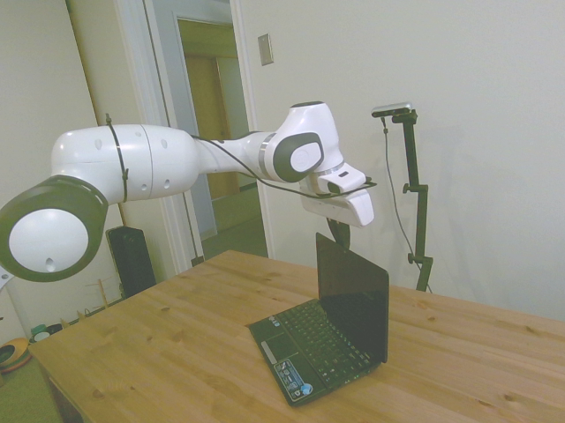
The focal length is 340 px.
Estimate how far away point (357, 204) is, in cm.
65.8
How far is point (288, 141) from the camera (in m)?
0.599
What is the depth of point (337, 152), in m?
0.680
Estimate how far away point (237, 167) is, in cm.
68.3
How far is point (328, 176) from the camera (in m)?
0.677
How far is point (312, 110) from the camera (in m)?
0.631
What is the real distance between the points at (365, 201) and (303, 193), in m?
0.179
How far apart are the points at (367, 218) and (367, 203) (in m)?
0.031
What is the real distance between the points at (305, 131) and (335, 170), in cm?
10.4
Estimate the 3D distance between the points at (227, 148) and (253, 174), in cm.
7.2
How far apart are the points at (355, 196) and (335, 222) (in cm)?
12.0
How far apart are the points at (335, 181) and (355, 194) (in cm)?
4.6
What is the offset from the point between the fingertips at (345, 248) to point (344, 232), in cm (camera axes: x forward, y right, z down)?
-3.8, -0.9, -4.1
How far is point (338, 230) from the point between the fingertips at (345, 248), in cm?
6.0
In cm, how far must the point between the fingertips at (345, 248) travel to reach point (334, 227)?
6.3
